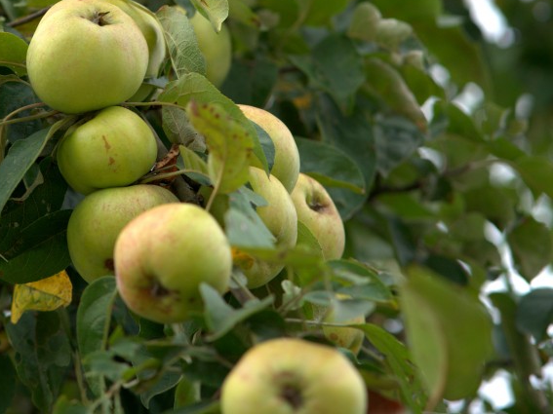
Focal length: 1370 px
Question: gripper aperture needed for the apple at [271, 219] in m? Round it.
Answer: 0.06 m

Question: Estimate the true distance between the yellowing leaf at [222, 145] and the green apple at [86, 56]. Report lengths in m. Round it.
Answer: 0.11 m

